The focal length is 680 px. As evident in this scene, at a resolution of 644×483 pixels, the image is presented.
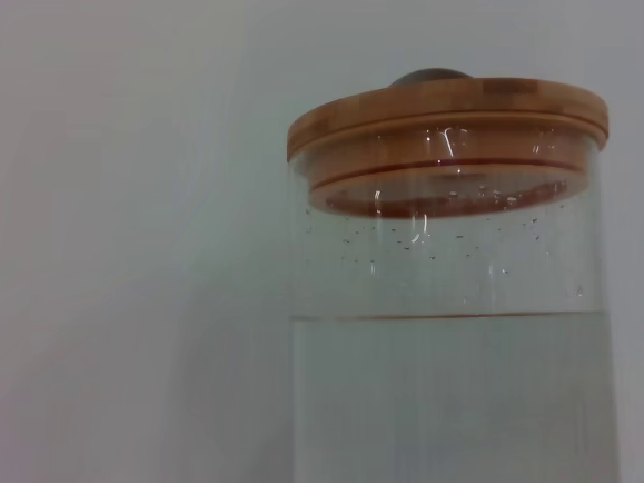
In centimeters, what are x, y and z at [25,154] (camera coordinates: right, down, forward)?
(-18.6, -5.5, 42.5)

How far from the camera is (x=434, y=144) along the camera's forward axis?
0.27 meters

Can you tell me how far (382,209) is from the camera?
0.30 meters

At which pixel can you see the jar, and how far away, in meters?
(448, 311), 0.285 meters

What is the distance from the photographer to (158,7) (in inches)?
18.05

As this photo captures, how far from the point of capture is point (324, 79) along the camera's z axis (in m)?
0.48

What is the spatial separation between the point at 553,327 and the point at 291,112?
0.819 feet

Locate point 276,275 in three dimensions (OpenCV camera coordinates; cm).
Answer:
(-3.0, 2.3, 45.0)

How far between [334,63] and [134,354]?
24.1 cm

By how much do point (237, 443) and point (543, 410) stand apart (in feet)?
0.70

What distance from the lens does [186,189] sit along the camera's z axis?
44.4 cm

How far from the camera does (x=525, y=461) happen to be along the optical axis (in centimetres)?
27.9

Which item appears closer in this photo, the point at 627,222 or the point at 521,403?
the point at 521,403

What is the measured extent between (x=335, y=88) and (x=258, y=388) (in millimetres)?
214

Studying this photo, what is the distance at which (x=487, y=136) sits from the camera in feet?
0.87

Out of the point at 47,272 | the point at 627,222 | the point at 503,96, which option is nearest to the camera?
the point at 503,96

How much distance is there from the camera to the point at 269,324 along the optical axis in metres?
0.45
